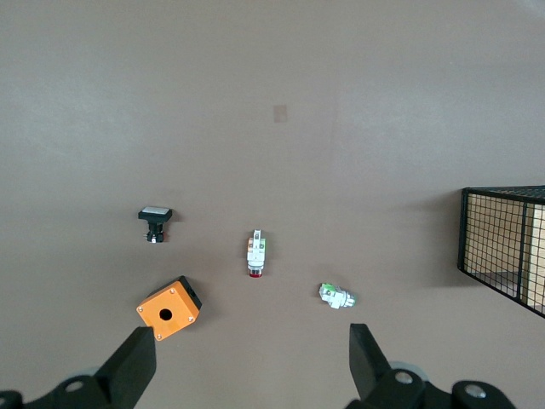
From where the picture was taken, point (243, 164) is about 589 mm away.
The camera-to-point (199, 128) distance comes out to 578 mm.
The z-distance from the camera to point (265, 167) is 590 mm.
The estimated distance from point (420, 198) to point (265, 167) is 290 mm.
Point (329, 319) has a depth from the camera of 635 mm.
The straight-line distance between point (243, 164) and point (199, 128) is 100 mm.
